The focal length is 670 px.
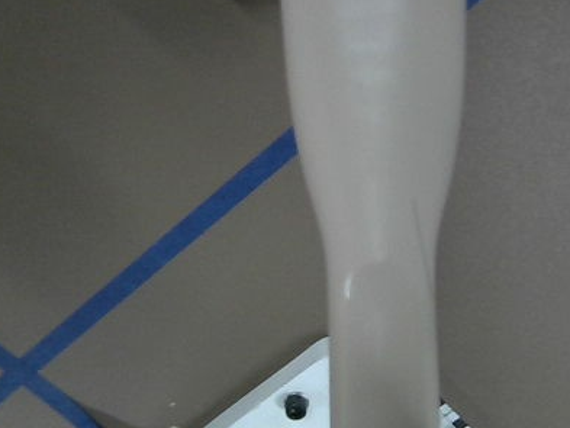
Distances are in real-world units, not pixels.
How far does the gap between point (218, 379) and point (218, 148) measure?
0.346 feet

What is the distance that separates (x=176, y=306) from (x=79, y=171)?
67mm

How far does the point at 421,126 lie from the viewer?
118 millimetres

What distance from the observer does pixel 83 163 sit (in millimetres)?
256

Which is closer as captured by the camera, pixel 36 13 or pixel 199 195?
pixel 36 13

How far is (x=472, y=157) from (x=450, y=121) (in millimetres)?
149

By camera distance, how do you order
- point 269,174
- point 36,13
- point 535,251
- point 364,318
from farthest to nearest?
1. point 535,251
2. point 269,174
3. point 36,13
4. point 364,318

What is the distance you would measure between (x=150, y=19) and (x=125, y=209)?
0.072 meters

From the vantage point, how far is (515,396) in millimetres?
312

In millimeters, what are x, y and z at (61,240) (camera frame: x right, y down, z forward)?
(-87, 10, 267)

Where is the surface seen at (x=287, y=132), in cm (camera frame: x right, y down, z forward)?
(0.1, -3.1, 25.6)

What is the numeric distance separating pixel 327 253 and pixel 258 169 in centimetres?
14.0

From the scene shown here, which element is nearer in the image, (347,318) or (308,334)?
(347,318)

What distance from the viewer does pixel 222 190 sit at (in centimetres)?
26.3

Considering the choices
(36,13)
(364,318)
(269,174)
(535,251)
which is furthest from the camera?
(535,251)

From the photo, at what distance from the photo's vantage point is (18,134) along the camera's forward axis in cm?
25.0

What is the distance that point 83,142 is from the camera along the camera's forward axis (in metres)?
0.253

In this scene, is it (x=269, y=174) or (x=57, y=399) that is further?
(x=57, y=399)

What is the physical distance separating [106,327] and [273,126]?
0.360ft

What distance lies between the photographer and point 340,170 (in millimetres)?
119

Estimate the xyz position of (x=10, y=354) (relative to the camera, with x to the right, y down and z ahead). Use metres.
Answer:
(-0.114, 0.059, 0.285)

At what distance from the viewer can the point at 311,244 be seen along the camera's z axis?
275mm

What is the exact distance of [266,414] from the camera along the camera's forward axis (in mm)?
288
